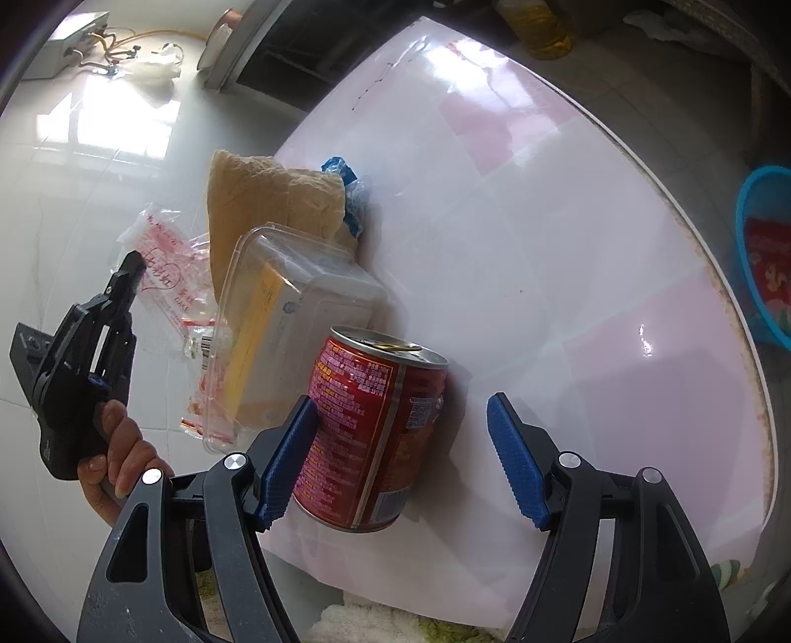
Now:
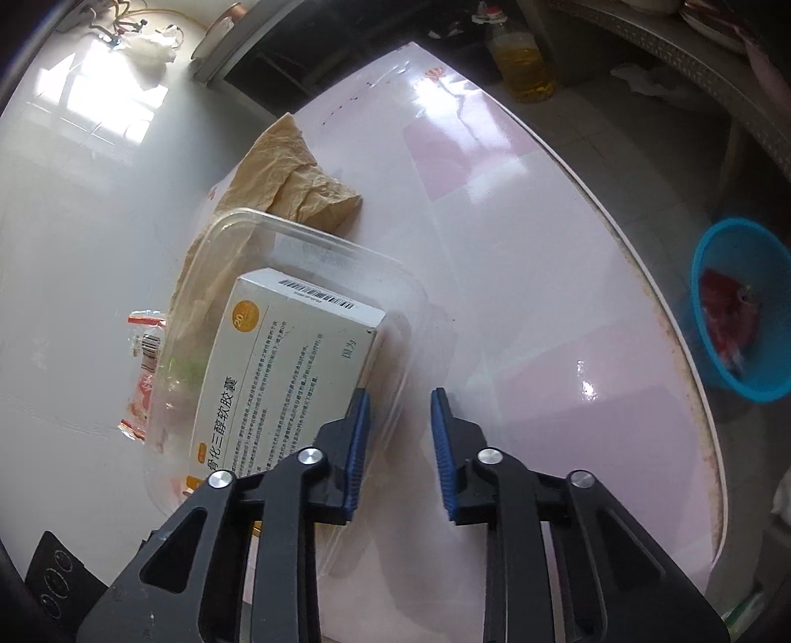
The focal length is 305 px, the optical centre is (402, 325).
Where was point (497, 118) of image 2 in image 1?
[530, 86]
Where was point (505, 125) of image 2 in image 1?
[539, 93]
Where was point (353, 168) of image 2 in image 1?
[394, 150]
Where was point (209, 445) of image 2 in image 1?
hidden
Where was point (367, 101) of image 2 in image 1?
[393, 81]
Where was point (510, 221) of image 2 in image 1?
[562, 191]
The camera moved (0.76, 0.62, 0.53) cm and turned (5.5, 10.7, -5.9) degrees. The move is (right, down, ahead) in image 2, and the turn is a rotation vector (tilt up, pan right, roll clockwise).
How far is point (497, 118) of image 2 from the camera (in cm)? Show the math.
In image 1: (530, 86)
Lens distortion: too large to triangulate
Depth by eye ≈ 18.9 cm
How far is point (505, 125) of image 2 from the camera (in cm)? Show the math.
In image 1: (539, 93)
Lens distortion: too large to triangulate
Depth by eye ≈ 18.4 cm
